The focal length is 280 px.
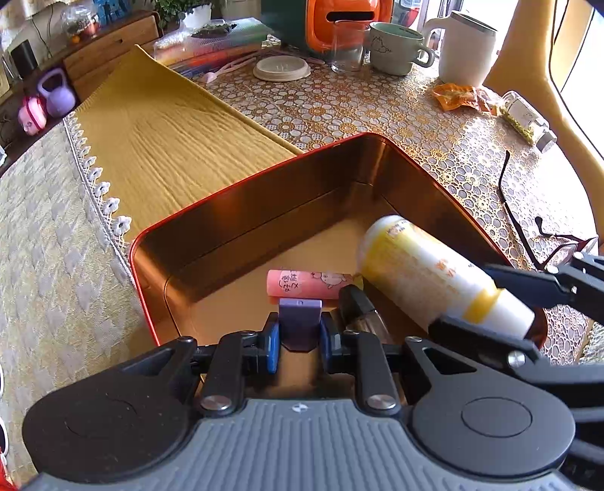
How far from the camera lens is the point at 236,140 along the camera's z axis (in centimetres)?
27.1

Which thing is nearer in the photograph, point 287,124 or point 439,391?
point 439,391

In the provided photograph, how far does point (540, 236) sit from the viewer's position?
0.729 ft

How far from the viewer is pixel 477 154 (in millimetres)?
278

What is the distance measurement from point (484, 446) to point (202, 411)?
0.064 m

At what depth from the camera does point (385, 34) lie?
0.302m

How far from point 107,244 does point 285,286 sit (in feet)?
0.552

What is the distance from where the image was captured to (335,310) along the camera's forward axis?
168 millimetres

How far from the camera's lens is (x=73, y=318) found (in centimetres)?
17.5

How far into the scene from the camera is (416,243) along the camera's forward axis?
0.142 metres

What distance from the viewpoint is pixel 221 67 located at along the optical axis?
0.365 meters

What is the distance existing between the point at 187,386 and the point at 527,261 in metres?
0.288

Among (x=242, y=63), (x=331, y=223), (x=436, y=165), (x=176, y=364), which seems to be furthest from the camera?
(x=242, y=63)

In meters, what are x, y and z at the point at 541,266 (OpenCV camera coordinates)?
(0.234, 0.014, 0.198)

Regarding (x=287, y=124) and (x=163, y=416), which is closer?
(x=163, y=416)

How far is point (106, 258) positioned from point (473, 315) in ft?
0.862

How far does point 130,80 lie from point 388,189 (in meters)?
0.424

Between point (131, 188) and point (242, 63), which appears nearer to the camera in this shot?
point (131, 188)

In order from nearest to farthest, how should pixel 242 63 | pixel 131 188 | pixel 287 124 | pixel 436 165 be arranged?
pixel 131 188 < pixel 436 165 < pixel 287 124 < pixel 242 63

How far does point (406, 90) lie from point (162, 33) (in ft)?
4.501

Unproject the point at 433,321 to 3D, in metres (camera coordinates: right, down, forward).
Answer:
(0.065, 0.034, 0.124)

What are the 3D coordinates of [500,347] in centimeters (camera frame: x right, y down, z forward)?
(7.9, 3.8, 8.6)

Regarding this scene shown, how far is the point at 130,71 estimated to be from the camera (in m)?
0.329
